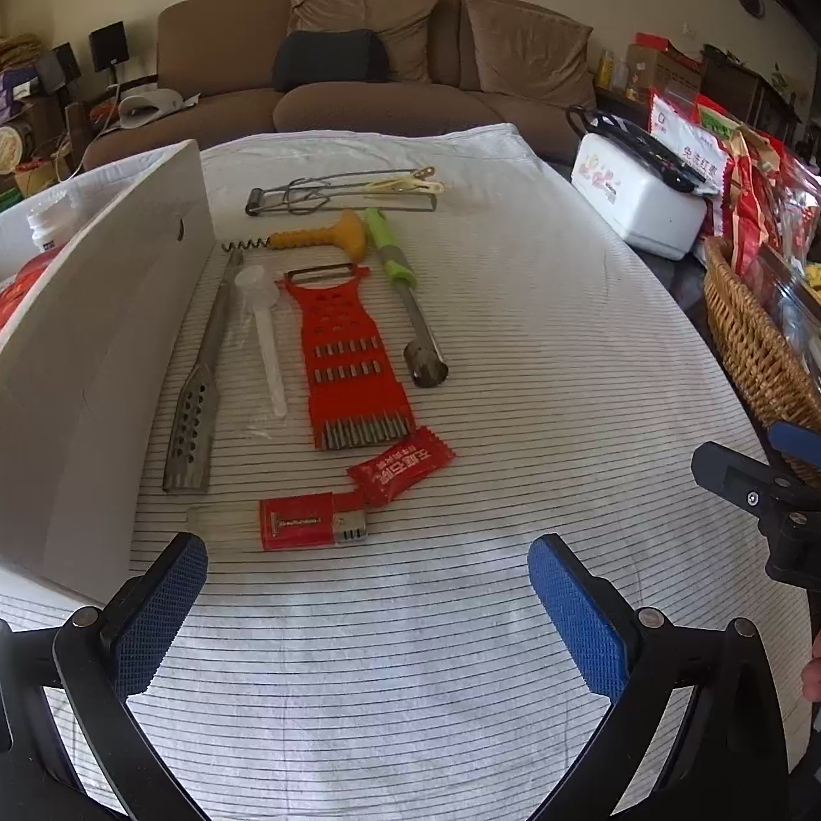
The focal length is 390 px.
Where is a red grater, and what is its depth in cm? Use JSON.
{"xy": [352, 354], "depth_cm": 21.4}
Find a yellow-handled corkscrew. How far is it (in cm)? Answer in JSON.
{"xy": [314, 239], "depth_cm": 29.1}
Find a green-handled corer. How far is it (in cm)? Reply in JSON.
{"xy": [405, 297], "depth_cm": 23.7}
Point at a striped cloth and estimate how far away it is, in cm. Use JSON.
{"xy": [503, 379], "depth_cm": 21.8}
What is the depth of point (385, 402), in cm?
19.7
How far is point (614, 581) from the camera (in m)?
0.149
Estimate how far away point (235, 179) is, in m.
0.401
